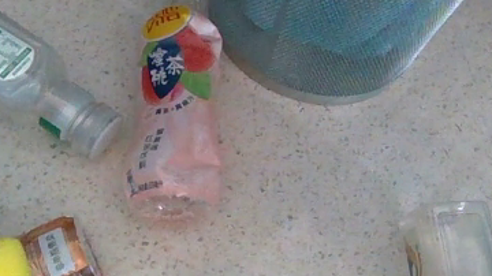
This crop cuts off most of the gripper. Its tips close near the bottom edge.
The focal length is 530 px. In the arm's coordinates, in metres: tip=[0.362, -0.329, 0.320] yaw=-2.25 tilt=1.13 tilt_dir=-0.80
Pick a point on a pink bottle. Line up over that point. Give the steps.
Pink bottle: pixel (171, 178)
Where the gripper would land: below the image
Error right in the image: about -0.024 m
Error up in the image: about 0.126 m
Image right, in the arm's axes = (cos(yaw), sin(yaw)) = (cos(-2.25), sin(-2.25)) = (-0.628, -0.778)
Image up, in the arm's axes = (-sin(yaw), cos(yaw)) = (0.778, -0.628)
Move = error right * image right + error up * image up = -0.024 * (-0.628, -0.778) + 0.126 * (0.778, -0.628) = (0.113, -0.060) m
Target = tip + move = (0.362, -0.329) + (0.113, -0.060) = (0.475, -0.389) m
Distance to move = sqrt(0.113^2 + (-0.060)^2) = 0.128 m
Already lined up (within 0.02 m)? 0.128 >= 0.02, so no
